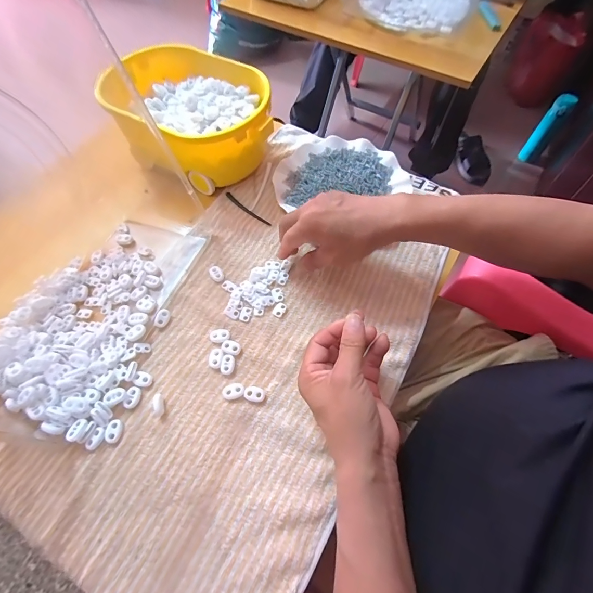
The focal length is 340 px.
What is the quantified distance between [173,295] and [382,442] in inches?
11.39

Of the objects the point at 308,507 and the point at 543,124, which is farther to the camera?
the point at 543,124

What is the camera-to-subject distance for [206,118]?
0.469 metres

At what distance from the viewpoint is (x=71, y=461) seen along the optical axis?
1.109ft

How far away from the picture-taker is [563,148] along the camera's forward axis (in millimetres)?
1164

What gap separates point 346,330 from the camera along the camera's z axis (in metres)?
0.310

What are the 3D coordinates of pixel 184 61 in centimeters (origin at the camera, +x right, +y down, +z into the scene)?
(-16.7, -35.1, 50.6)

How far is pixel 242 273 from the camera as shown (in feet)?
1.433

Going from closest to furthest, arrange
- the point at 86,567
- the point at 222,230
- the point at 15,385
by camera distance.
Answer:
1. the point at 86,567
2. the point at 15,385
3. the point at 222,230

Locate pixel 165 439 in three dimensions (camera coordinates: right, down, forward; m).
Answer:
(-0.133, 0.145, 0.345)

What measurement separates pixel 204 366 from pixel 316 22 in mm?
769

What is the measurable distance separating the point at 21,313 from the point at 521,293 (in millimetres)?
593

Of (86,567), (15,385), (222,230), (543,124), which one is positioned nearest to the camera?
(86,567)

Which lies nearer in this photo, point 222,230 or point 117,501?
point 117,501

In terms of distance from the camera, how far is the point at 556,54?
133.8cm

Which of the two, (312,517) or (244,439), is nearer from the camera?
(312,517)

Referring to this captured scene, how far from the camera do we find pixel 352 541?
0.253m

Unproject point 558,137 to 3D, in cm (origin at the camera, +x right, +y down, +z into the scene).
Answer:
(89.1, -54.0, 115.3)

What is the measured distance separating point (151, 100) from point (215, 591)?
0.600 metres

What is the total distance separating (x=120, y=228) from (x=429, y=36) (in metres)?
0.711

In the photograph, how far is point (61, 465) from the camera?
33.6 centimetres

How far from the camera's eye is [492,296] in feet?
1.432

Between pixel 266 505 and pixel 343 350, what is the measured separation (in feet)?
0.537
